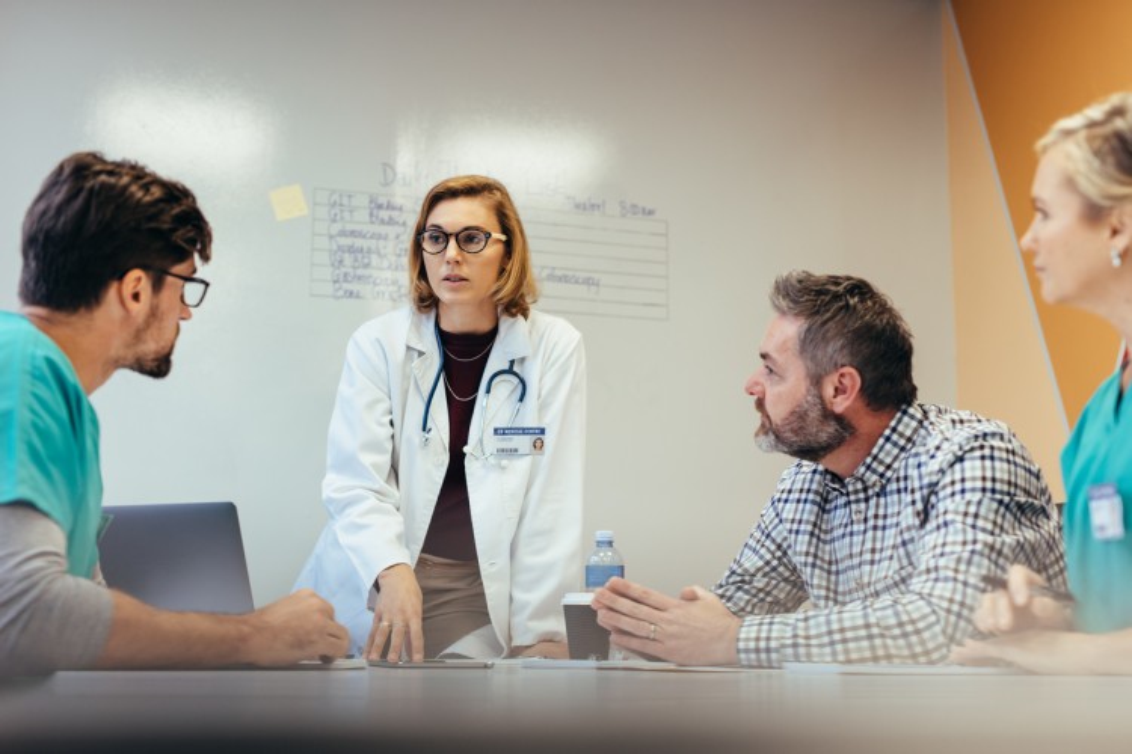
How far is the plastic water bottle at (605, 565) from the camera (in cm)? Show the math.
Edge pixels: (601, 530), (601, 587)
True size ≈ 8.9 cm
Size in the image = 587 - 530 = 57 px
Focal length ≈ 1150 px
Depth = focal length · true size / size in the image = 1150 · 8.9 / 57 = 179.6 cm
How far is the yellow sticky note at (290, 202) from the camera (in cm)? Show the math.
Edge pixels: (271, 207), (305, 198)
True size ≈ 9.2 cm
Size in the image = √((305 - 271)² + (207 - 198)²) = 35 px
Depth = focal length · true size / size in the image = 1150 · 9.2 / 35 = 302.3 cm
